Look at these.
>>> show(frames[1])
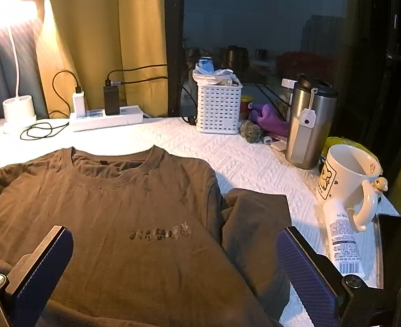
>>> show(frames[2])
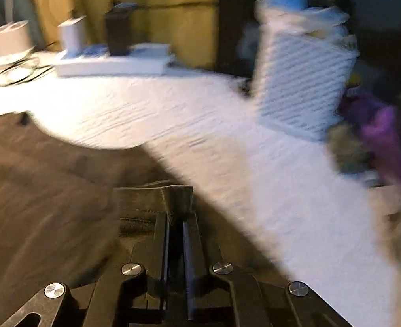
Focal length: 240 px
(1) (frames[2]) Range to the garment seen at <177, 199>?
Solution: Estimated at 126 mm.
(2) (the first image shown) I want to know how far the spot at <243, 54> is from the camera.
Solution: The depth is 767 mm.
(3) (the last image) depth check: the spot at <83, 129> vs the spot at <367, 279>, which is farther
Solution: That would be the spot at <83, 129>.
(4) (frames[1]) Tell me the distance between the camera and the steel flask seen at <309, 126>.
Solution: Roughly 385 mm.
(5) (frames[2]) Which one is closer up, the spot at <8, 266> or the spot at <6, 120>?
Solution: That would be the spot at <8, 266>.
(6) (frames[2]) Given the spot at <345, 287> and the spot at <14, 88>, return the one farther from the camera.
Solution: the spot at <14, 88>
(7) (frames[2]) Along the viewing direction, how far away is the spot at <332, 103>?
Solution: I'd say 235 mm.
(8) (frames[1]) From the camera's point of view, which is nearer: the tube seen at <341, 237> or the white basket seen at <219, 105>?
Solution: Should be the tube.
